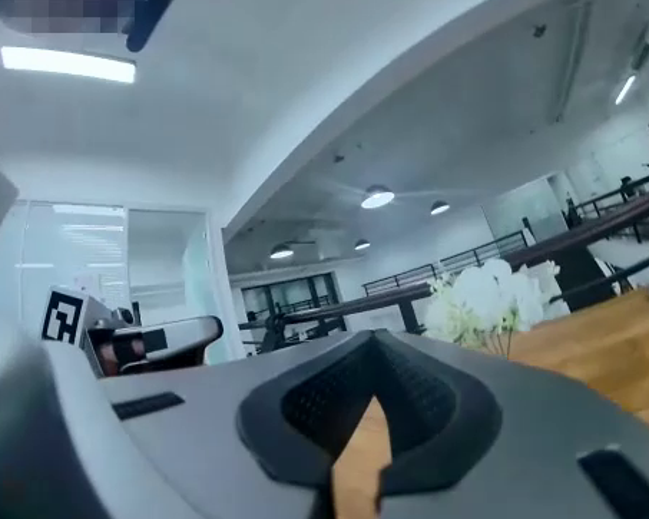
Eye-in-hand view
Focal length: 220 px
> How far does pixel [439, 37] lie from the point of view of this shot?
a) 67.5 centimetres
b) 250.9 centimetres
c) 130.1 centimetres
a
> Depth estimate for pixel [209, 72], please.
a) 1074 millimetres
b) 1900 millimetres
b
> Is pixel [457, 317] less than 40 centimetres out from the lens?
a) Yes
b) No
a
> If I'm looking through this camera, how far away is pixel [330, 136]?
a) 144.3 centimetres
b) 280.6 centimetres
a
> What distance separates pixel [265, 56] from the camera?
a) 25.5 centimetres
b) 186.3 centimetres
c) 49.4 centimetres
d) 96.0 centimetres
b
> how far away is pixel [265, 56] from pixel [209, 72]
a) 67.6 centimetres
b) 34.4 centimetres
a
